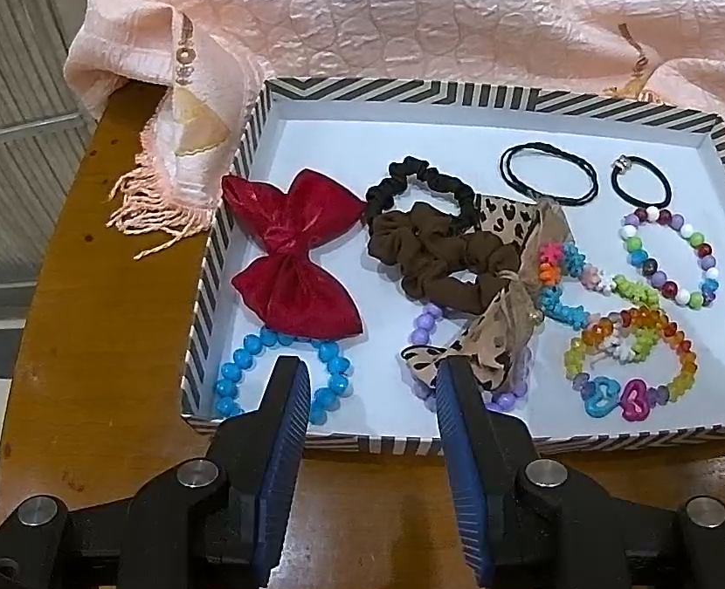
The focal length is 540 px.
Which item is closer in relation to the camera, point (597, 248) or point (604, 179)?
point (597, 248)

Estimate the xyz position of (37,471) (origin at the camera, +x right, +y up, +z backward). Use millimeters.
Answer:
(-175, -101, -241)

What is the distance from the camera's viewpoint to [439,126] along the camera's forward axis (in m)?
0.351

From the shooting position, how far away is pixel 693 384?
0.820 ft

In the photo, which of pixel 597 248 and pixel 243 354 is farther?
pixel 597 248

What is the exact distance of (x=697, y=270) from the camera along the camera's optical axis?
0.947 feet

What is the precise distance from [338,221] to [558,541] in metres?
0.249

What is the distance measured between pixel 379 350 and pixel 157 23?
0.239 m

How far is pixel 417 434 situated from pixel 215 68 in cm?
24.4

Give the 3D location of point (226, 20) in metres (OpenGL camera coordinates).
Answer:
(-0.097, 0.188, -0.330)

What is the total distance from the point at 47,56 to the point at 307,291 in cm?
66.4

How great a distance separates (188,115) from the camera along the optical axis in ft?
0.991

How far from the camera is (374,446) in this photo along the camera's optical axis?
0.225 metres

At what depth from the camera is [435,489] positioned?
23.9 cm

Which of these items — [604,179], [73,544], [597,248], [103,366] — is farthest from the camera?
[604,179]

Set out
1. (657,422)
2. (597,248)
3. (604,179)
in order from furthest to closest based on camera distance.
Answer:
(604,179)
(597,248)
(657,422)

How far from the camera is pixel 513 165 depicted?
0.333 metres

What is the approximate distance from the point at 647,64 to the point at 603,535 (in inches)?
16.62

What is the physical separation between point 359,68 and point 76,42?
21.1 cm

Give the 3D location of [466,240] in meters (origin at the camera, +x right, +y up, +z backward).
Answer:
(0.057, 0.029, -0.286)

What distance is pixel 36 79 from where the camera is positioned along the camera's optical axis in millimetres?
665

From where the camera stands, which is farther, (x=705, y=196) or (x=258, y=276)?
(x=705, y=196)

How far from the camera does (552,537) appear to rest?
0.070 meters
